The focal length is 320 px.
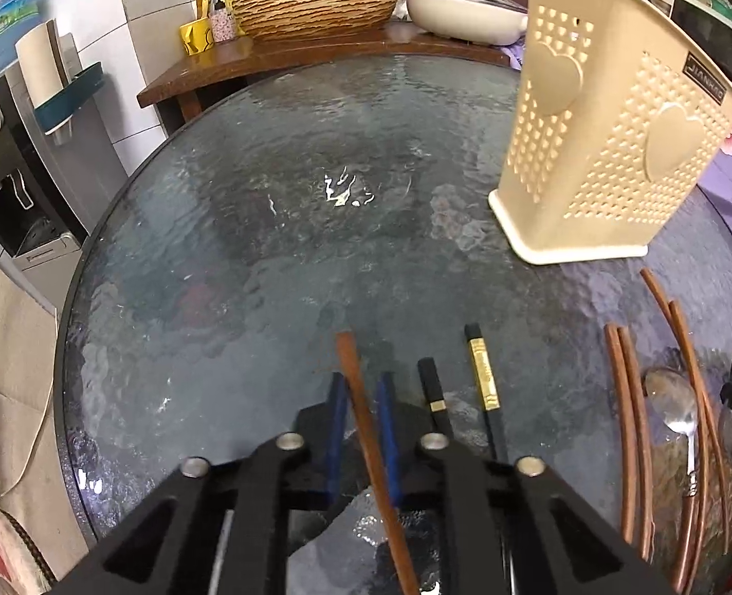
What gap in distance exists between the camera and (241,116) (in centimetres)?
28.4

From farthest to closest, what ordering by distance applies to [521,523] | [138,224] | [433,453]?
[138,224], [433,453], [521,523]

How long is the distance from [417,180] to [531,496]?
0.200 m

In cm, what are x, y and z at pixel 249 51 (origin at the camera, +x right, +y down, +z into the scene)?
(-24.6, -52.5, 48.4)

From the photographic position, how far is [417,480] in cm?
6.7

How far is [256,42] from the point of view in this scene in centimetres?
52.5

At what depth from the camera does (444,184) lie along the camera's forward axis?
0.206 metres

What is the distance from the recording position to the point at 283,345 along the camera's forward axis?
0.476 feet

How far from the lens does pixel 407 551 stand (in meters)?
0.089

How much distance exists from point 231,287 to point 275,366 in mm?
56

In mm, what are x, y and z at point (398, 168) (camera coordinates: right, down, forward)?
(24, -95, 217)

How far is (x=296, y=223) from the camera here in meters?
0.188

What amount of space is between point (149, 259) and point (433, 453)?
207 millimetres

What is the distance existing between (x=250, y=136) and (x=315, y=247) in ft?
0.545

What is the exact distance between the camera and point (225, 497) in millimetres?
62

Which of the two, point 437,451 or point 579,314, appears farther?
point 579,314

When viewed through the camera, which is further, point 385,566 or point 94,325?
point 94,325
